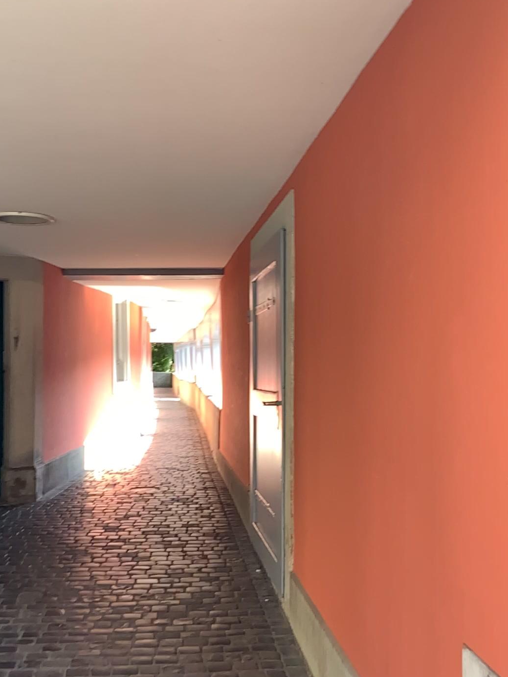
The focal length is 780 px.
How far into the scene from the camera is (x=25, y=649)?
3245mm

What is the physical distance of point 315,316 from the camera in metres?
3.18

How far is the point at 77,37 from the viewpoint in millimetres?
2163

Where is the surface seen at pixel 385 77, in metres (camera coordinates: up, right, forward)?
(0.73, 0.36, 2.24)

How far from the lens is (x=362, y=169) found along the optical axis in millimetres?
2484

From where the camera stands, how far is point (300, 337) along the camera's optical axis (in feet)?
11.1

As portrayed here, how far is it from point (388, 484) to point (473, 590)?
626mm

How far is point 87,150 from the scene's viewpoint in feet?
10.8

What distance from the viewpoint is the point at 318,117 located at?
289cm

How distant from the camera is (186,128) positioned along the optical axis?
3.03 metres

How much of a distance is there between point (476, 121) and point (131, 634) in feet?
8.95

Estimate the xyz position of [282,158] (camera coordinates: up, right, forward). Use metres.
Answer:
(0.78, 0.12, 3.46)

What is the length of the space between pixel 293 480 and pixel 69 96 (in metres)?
1.93

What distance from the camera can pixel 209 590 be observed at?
160 inches

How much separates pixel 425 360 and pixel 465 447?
1.06 feet

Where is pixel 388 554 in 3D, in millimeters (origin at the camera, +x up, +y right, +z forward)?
(-606, 378, 2182)
